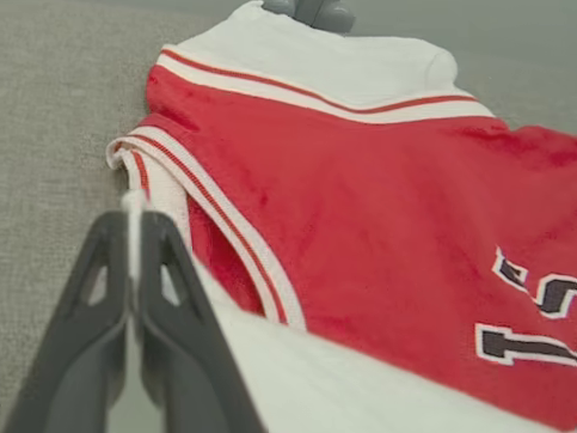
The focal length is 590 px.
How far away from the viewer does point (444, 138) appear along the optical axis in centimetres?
28.3

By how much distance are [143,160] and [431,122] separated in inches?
5.50

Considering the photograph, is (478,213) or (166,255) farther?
(478,213)

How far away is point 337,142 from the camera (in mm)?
258

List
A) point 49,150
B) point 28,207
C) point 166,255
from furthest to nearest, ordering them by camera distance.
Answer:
point 49,150 > point 28,207 > point 166,255

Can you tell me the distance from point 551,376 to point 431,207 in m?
0.070

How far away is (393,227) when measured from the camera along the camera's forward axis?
0.773 ft

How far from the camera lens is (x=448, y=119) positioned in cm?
29.3

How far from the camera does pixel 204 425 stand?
0.223 ft

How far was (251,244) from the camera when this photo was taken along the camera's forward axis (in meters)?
0.199

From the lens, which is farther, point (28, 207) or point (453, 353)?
point (453, 353)

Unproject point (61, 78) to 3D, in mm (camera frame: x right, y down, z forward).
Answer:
(-97, -61, 241)

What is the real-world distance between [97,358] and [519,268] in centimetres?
20.8

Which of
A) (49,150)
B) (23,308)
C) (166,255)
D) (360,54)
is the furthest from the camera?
(360,54)

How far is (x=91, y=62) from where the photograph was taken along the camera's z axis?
0.839ft

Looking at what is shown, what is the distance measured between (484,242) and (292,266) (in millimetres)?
79

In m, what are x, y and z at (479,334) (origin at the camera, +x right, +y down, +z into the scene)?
(0.061, 0.039, 0.219)

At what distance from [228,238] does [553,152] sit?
0.174m

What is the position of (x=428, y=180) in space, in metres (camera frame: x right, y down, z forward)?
(0.054, -0.015, 0.259)

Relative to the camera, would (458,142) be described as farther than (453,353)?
Yes

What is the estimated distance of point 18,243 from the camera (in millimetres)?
178

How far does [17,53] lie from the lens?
9.59 inches

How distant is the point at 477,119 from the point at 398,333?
0.430 feet
